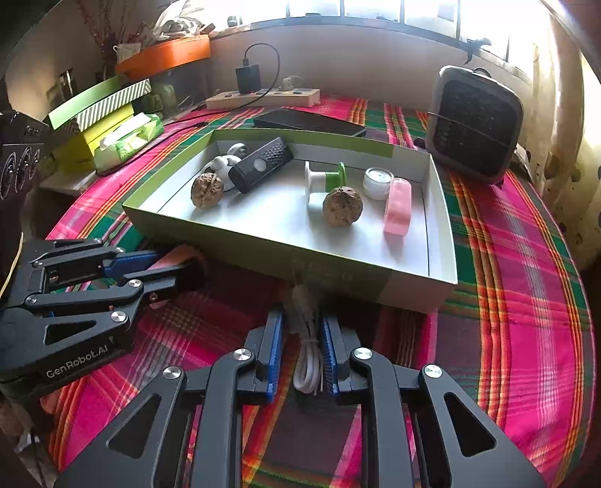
- I need to know whether the walnut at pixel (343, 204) is narrow enough for fingers that open to 4 centimetres. Is it? (yes/no)
- Yes
- What 3D move in camera directions (left/right, up/down, forward/back) takes the walnut at pixel (343, 204) to the position of the black remote at pixel (274, 155)?
- 5.2 centimetres to the left / 5.9 centimetres up / 5.5 centimetres forward
- With the camera as the reference point, is the box at pixel (272, 248) farther or closer than the black remote?
- Closer
- Starting from the plaid cloth at pixel (299, 443), which way in the image do you go to reach the walnut: up or down?
- Up
- To place the plaid cloth at pixel (299, 443) at the box at pixel (272, 248), would a person move it down or up in the picture?
- Up
- Is the plaid cloth at pixel (299, 443) positioned nearer to the camera than the walnut, or farther away from it? Answer with closer or farther.
- Closer
